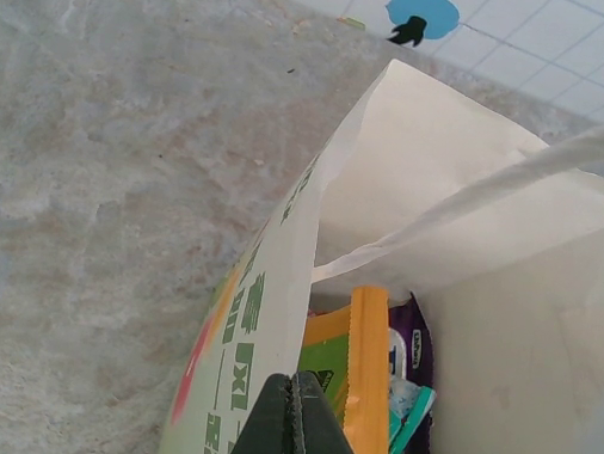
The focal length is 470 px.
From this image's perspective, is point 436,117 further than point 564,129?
No

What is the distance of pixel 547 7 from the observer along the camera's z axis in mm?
537

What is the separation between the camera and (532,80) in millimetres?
639

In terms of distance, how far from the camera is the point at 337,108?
1.600ft

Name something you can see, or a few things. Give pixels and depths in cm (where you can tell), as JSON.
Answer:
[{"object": "teal packet", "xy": [412, 413], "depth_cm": 22.8}, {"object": "orange packet", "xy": [368, 378], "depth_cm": 17.1}, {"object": "paper bag", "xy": [430, 127], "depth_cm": 16.3}, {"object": "green packet", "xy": [322, 366]}, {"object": "white cord handle", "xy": [501, 181]}, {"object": "purple packet", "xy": [412, 348], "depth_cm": 24.6}]

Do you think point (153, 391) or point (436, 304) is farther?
point (153, 391)

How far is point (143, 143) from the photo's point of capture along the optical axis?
0.388 m

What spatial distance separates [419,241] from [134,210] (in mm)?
239

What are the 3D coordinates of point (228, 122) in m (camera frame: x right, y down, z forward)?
(-0.068, -0.096, 0.430)

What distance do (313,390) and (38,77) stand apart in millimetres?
392

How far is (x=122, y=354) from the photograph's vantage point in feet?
1.068

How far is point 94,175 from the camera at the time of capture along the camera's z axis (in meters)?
0.363

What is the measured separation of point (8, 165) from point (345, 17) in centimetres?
40.4

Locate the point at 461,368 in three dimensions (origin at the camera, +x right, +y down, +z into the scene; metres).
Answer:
(0.078, 0.069, 0.229)

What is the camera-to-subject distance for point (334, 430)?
69 millimetres

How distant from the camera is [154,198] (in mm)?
375

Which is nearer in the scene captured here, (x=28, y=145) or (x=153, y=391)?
(x=153, y=391)

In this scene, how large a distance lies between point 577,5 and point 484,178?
0.489 m
